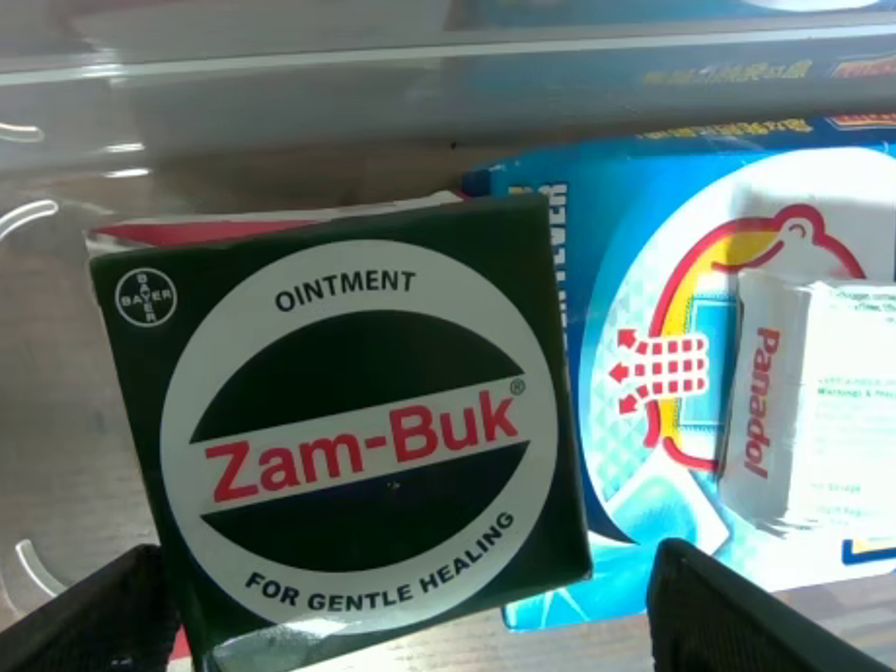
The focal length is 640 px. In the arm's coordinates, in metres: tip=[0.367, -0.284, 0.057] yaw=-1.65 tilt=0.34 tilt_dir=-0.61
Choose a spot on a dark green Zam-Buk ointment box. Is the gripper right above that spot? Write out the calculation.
Dark green Zam-Buk ointment box: at (339, 347)
Spot straight below the gripper: (392, 575)
Gap right in the image: about -0.008 m
Gap up in the image: about 0.035 m
Image right, in the arm's axes = (cos(yaw), sin(yaw)) = (cos(-1.65), sin(-1.65)) = (-0.079, -0.997)
Image up, in the arm's axes = (-sin(yaw), cos(yaw)) = (0.997, -0.079)
Move = gap right * image right + gap up * image up = -0.008 * (-0.079, -0.997) + 0.035 * (0.997, -0.079) = (0.036, 0.005) m
Target = tip + move = (0.367, -0.284) + (0.036, 0.005) = (0.403, -0.279) m
Length of the move = sqrt(0.036^2 + 0.005^2) = 0.036 m
Lined up (within 0.02 m)? 0.036 >= 0.02, so no
